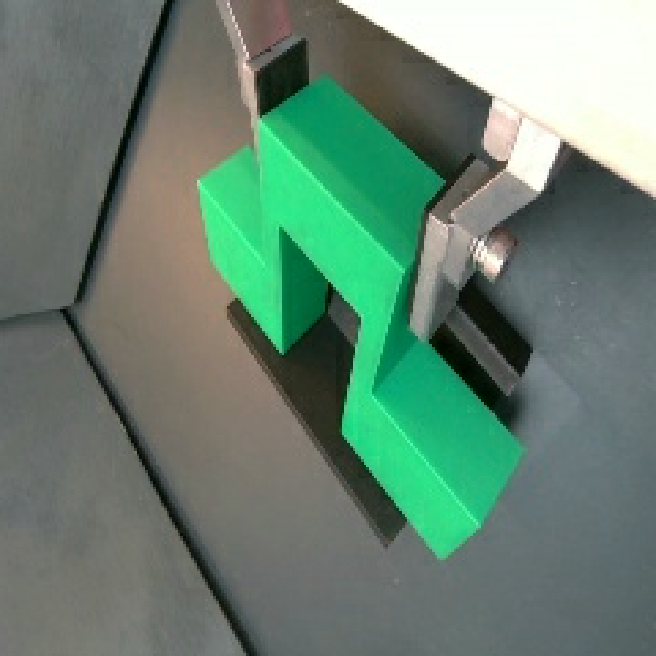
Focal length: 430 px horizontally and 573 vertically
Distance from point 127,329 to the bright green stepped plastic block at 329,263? 0.241 meters
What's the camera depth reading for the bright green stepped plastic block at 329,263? 0.145 meters
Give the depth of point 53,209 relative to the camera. 0.315 meters
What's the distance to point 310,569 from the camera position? 0.260 meters
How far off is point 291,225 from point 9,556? 0.293 meters
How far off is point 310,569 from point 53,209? 0.268 meters
